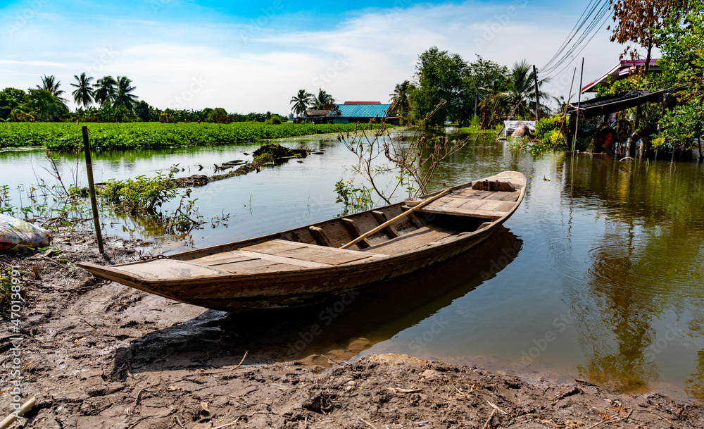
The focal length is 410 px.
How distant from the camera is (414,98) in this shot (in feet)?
164

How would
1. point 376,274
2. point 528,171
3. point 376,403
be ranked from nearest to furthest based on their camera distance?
1. point 376,403
2. point 376,274
3. point 528,171

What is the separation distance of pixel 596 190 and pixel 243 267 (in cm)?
1103

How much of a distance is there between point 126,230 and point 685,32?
15319 millimetres

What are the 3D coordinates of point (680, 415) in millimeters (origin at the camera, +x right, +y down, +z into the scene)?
(2168, 1325, 2699)

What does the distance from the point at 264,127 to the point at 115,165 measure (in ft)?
89.5

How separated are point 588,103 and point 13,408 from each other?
18.4m

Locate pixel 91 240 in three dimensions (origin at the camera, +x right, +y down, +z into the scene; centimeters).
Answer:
(-413, 41, 647)

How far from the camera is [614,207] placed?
945 centimetres

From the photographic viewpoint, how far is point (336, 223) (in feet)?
19.0

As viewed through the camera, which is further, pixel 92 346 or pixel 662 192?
pixel 662 192

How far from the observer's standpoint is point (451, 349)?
3.90 meters

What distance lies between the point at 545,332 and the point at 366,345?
187 cm

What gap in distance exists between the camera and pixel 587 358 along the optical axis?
3693 millimetres

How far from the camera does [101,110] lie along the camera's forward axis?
42594 millimetres

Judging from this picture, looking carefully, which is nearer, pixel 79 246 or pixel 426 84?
pixel 79 246

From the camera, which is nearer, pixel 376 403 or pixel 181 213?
pixel 376 403

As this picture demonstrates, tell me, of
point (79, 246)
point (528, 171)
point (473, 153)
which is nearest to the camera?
point (79, 246)

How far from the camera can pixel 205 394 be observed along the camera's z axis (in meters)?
2.76

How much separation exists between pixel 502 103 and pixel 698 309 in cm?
3981

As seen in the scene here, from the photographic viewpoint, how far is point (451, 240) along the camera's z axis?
521 centimetres

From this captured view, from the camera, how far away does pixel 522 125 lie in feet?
100

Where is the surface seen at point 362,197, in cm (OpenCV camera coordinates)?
(26, -40, 957)
